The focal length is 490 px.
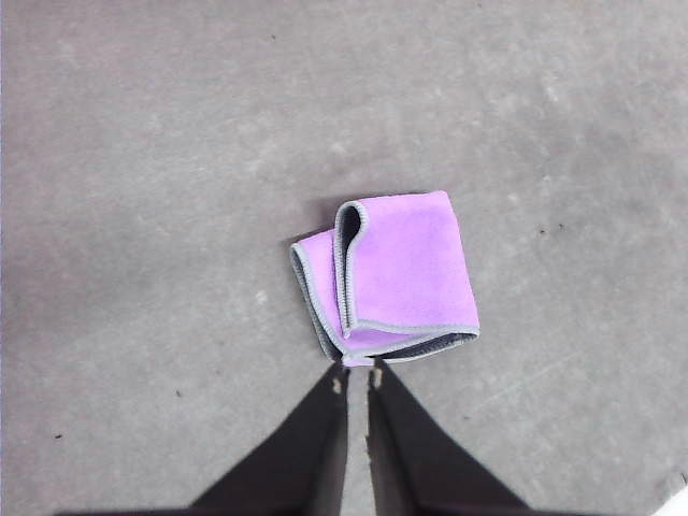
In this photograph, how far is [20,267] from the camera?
325 mm

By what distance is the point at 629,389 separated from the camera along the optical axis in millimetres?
450

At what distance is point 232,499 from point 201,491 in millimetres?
294

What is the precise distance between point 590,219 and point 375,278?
0.808 feet

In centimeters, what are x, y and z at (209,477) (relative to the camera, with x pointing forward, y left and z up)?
(32.7, 9.9, -14.7)

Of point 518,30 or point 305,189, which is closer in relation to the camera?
point 305,189

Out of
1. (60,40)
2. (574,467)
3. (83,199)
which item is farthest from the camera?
(574,467)

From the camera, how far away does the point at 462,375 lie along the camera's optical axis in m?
0.401

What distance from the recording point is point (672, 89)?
577mm

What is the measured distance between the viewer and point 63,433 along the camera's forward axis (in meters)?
0.309

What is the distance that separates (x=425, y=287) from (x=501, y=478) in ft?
0.538

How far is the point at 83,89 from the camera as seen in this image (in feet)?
1.205

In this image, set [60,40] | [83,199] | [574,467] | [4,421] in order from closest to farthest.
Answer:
1. [4,421]
2. [83,199]
3. [60,40]
4. [574,467]

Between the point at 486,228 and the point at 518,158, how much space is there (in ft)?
0.286

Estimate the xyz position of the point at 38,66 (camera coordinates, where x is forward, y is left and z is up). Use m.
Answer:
(0.362, 0.236, 0.141)

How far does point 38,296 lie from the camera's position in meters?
0.324

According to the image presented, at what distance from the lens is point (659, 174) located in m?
0.533

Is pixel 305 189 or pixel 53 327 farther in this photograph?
pixel 305 189

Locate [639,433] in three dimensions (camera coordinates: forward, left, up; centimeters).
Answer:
(44.0, -25.2, -15.8)

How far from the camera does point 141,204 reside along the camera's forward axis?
359mm

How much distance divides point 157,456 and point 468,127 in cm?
37.7

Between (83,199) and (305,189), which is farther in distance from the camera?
(305,189)

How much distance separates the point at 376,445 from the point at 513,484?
0.344m
